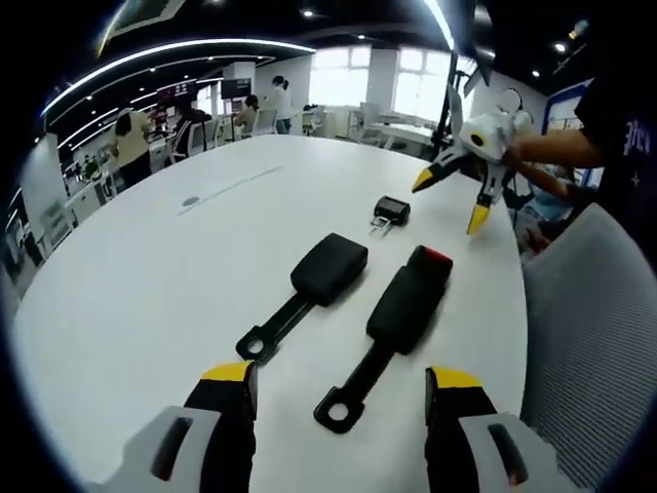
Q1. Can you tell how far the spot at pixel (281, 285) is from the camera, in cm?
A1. The spot at pixel (281, 285) sits about 22.4 cm away.

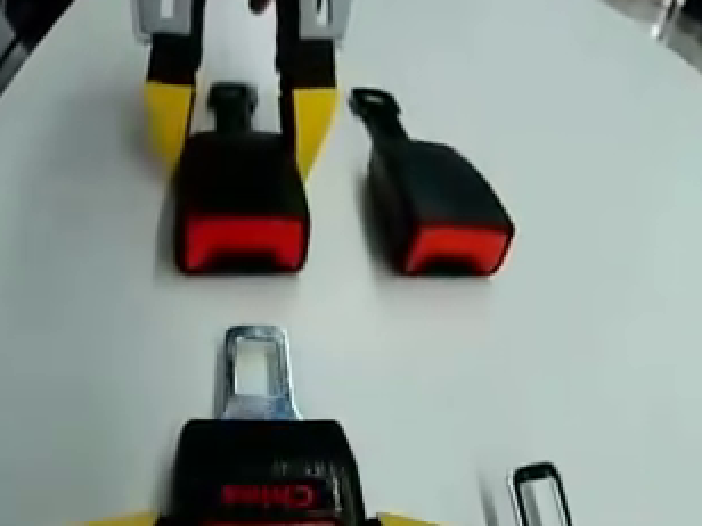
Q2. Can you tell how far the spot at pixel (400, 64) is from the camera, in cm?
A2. The spot at pixel (400, 64) sits about 36.5 cm away.

